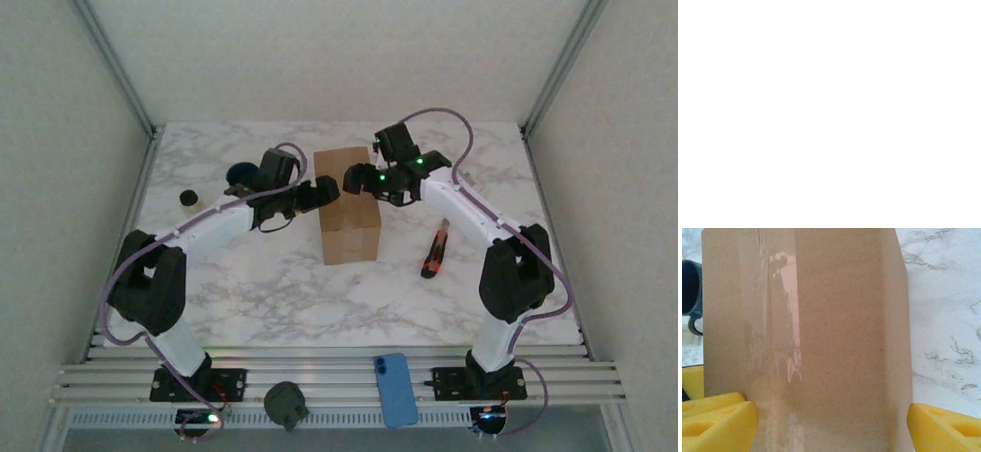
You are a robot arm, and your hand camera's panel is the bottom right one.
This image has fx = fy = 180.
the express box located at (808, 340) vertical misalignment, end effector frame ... 0.034 m up
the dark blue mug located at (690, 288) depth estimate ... 0.334 m
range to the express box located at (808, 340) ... 0.092 m
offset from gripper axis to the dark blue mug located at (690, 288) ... 0.262 m left, then 0.020 m up
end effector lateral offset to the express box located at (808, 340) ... 0.012 m left
